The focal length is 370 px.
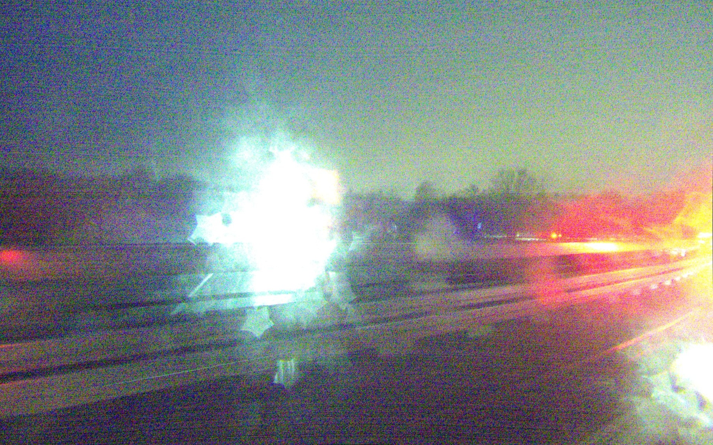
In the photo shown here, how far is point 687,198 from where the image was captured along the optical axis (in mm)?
49939

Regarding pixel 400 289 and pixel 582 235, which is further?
pixel 582 235

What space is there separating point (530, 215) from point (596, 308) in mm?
37702

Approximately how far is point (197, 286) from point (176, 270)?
171mm

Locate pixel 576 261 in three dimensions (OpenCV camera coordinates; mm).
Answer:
(3560, 578, 6003)

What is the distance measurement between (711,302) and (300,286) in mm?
9781

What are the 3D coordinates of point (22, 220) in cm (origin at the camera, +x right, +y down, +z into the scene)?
(-2607, -35, 2830)

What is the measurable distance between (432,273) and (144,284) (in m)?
2.33

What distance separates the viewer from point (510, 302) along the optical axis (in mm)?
4043

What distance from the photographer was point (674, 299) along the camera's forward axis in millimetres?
8007

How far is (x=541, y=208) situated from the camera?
41502 mm

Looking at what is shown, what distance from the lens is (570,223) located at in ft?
118

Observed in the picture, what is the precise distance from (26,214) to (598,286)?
37076mm

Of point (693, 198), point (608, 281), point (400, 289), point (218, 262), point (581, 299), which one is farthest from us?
point (693, 198)

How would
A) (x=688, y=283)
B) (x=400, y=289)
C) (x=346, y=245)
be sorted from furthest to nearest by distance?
(x=688, y=283), (x=346, y=245), (x=400, y=289)

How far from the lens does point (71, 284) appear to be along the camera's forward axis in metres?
2.15

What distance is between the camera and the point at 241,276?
105 inches

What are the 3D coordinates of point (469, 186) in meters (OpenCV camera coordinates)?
(14.49, -4.87, 48.06)

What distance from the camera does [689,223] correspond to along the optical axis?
44.3 meters

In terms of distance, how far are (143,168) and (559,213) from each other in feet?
184

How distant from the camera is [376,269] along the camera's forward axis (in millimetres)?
3321

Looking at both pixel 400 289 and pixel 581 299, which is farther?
pixel 581 299

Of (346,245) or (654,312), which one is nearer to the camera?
(346,245)
